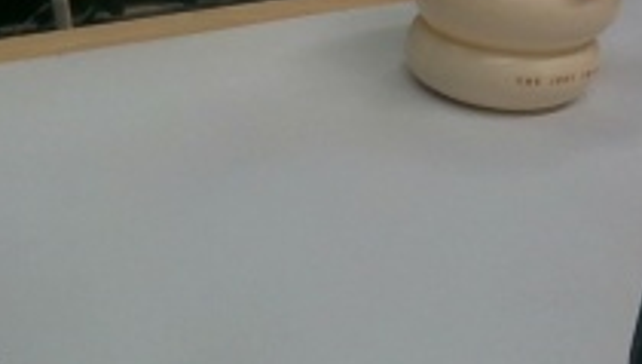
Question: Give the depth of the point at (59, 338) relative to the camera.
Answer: about 206 mm

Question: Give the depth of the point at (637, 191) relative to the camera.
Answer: about 305 mm

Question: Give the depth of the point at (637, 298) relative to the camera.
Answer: about 244 mm

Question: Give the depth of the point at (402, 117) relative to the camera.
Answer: about 351 mm

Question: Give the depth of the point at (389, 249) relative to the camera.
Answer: about 259 mm

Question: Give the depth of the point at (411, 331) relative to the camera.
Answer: about 222 mm

